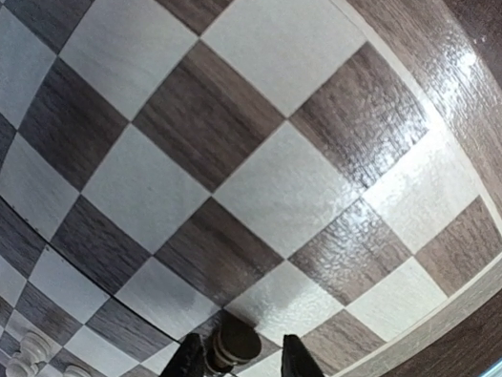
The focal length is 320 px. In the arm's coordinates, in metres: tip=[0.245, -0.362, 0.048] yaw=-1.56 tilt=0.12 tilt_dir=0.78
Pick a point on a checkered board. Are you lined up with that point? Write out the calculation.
Checkered board: pixel (177, 148)
Spot straight below the gripper: (246, 324)
Offset right in the picture: about -0.019 m
Offset up in the picture: about 0.061 m
Picture right, in the arm's axes = (cos(yaw), sin(yaw)) = (cos(-1.56), sin(-1.56)) = (0.011, -1.000)
Picture up, in the arm's axes = (-sin(yaw), cos(yaw)) = (1.000, 0.011)
Move = offset right * picture right + offset up * picture up = -0.019 * (0.011, -1.000) + 0.061 * (1.000, 0.011) = (0.061, 0.020) m
New position = tip + move = (0.245, -0.362) + (0.061, 0.020) = (0.306, -0.342) m
Length of the move = sqrt(0.061^2 + 0.020^2) = 0.064 m
Lined up (within 0.02 m)? 0.064 >= 0.02, so no
